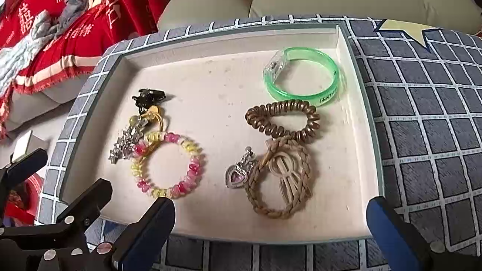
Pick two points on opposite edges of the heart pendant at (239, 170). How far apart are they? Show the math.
Actual span ~ 3.6 cm
Edge pixels: (230, 187), (251, 148)
Span in pixels = sqrt((251 - 230)**2 + (187 - 148)**2) = 44 px
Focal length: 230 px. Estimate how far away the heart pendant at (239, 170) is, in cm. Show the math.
Depth = focal length * actual span / span in pixels = 230 * 3.6 / 44 = 18.8 cm
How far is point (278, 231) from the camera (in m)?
0.154
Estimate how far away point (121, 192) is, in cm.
18.3
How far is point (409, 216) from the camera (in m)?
0.146
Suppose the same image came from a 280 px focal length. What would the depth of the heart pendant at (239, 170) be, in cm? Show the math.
Depth = focal length * actual span / span in pixels = 280 * 3.6 / 44 = 22.9 cm
